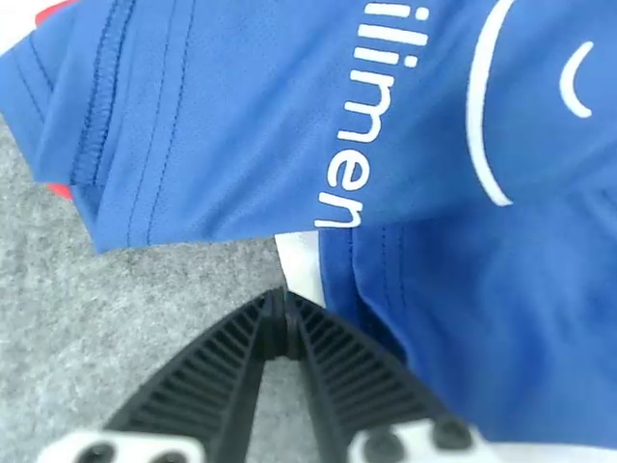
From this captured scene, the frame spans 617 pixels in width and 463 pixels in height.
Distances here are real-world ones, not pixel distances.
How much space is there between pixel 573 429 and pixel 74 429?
0.526ft

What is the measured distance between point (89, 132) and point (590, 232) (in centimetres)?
16.7

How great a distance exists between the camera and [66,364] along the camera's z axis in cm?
15.3

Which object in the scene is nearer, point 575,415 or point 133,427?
point 133,427

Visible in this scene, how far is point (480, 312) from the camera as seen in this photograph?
142 millimetres

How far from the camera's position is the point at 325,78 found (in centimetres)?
13.8

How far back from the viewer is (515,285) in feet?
0.46

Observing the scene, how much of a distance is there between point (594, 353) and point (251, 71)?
0.14 metres

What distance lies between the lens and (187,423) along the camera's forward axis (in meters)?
0.08

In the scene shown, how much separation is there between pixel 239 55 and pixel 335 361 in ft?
0.32

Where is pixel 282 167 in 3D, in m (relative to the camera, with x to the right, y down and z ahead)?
(-0.008, -0.021, 0.141)

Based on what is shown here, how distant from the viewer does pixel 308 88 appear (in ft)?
0.45

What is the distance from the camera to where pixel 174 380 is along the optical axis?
0.304 ft

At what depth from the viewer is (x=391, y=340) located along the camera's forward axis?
0.455ft

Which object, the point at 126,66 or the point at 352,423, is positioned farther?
the point at 126,66

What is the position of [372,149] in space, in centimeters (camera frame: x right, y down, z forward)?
(2.1, -2.6, 13.9)

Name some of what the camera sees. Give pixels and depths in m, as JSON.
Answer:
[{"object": "blue shirt", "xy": [290, 126], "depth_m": 0.139}]
